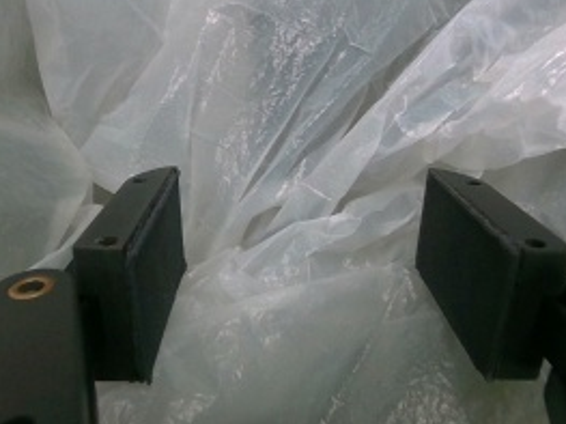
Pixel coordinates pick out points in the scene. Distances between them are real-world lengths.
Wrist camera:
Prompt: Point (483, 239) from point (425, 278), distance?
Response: 3.1 cm

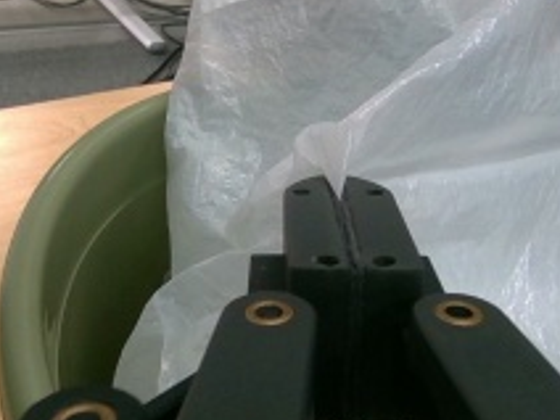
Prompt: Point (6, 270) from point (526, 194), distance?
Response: 13.4 cm

